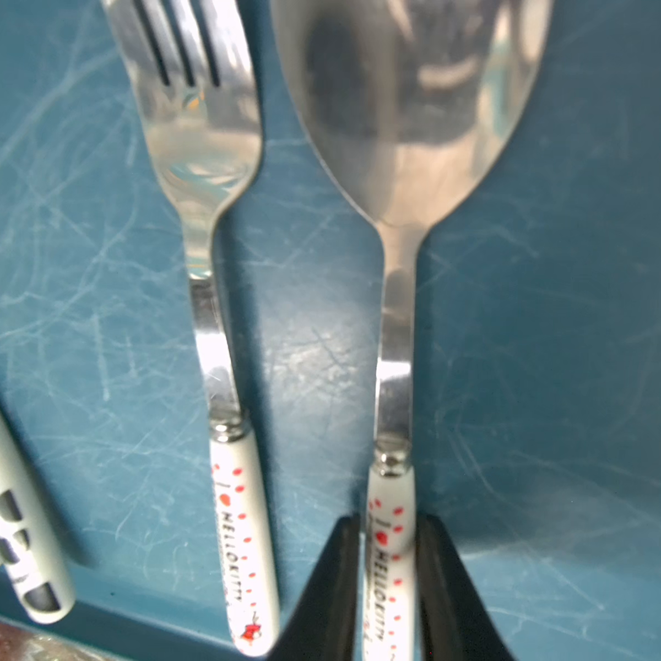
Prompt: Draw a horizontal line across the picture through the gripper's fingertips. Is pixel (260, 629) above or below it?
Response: Pixel (260, 629) appears below the gripper's fingertips in the picture.

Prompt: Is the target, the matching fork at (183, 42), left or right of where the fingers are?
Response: Left.

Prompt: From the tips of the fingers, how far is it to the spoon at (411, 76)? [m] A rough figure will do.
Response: roughly 0.09 metres

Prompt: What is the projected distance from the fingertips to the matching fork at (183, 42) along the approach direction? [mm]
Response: Around 11 millimetres forward.

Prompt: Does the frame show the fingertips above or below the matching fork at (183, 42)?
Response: In the frame, the fingertips are below the matching fork at (183, 42).

